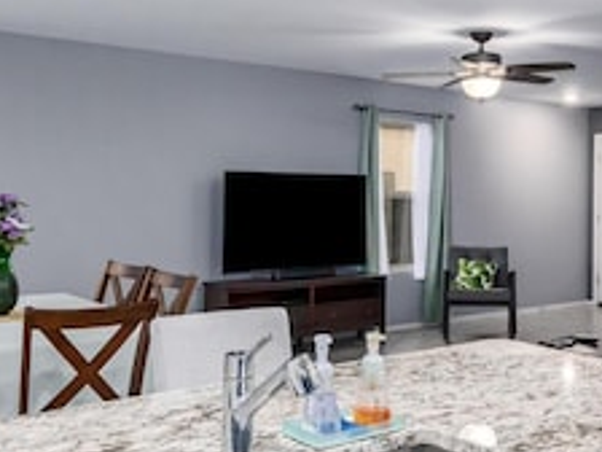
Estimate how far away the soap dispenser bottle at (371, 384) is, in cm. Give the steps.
Endpoints: (370, 331), (370, 426)
Actual size: about 17.6 cm
Apparent size = 426 - 331 = 95 px
Focal length: about 840 px
Distance = focal length * actual size / apparent size = 840 * 17.6 / 95 = 155.6 cm
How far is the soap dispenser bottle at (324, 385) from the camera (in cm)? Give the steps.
Endpoints: (315, 336), (327, 436)
Actual size: about 17.7 cm
Apparent size = sqrt((327 - 315)^2 + (436 - 336)^2) = 101 px
Distance = focal length * actual size / apparent size = 840 * 17.7 / 101 = 147.2 cm
